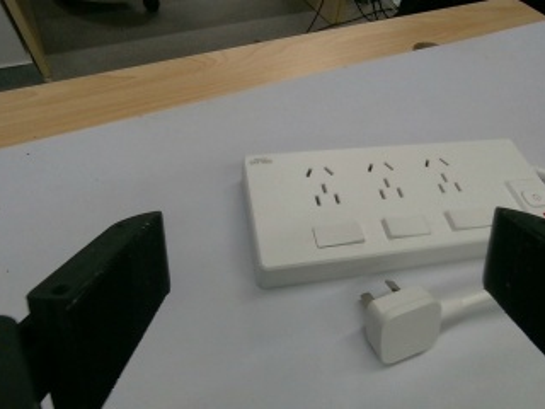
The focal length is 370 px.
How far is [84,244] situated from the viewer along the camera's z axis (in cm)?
23.1

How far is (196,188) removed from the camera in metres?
0.263

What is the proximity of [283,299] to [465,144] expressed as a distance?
18.4 centimetres

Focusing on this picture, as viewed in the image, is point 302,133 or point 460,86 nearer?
point 302,133

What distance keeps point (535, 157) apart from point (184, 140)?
0.974ft

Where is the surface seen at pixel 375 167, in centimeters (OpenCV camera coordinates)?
(7.2, -2.5, 25.3)

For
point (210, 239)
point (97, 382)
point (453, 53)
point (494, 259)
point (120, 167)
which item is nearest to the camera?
point (97, 382)

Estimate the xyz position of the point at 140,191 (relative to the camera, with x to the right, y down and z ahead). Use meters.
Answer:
(-0.090, -0.009, 0.258)

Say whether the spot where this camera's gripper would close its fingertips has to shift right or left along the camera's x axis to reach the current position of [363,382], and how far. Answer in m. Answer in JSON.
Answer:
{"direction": "right", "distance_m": 0.034}

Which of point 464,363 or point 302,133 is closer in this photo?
point 464,363

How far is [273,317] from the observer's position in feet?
0.694

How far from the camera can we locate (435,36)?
1.498 ft

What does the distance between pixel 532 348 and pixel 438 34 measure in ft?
1.294

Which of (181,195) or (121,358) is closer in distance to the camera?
(121,358)

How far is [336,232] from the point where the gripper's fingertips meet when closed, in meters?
0.108

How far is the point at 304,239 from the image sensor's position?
215mm

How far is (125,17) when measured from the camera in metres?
1.603

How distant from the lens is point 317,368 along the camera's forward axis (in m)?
0.197

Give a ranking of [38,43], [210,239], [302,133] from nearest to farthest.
[210,239]
[302,133]
[38,43]

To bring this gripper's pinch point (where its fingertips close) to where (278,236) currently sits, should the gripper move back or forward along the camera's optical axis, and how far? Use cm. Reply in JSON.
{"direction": "forward", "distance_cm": 10.3}

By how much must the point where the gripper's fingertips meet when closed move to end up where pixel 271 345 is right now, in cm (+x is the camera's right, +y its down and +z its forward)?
(-1.5, 7.0, 9.0)

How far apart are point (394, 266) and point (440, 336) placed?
4.7 centimetres

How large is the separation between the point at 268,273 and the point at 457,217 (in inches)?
4.97

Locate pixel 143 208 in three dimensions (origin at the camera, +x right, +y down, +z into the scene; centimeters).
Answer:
(-8.5, 0.3, 24.9)

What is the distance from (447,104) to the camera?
343 millimetres

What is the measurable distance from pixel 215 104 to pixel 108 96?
10.7 cm

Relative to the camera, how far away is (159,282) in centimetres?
9.3
